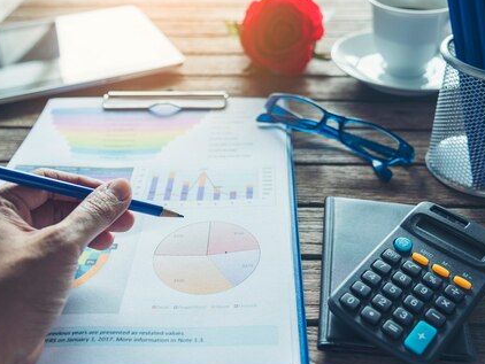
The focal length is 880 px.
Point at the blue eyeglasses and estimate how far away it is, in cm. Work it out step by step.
Pixel: (341, 131)
Opposite edges: (267, 101), (413, 160)
Apparent size = sqrt((413 - 267)**2 + (160 - 101)**2) = 157 px
Actual size ~ 12.8 cm
Distance = focal length * actual size / apparent size = 880 * 12.8 / 157 = 71.7 cm
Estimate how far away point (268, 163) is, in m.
0.672
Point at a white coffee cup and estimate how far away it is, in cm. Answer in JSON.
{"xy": [408, 26], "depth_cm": 74.3}
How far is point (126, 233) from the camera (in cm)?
60.1
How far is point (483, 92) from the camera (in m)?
0.607
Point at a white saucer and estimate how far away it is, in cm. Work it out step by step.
Pixel: (374, 71)
Opposite edges: (331, 48), (440, 87)
Apparent size = sqrt((440 - 331)**2 + (87 - 48)**2) = 116 px
Actual size ~ 10.6 cm
Distance = focal length * actual size / apparent size = 880 * 10.6 / 116 = 80.4 cm
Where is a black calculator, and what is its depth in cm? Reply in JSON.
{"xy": [421, 283], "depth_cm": 53.7}
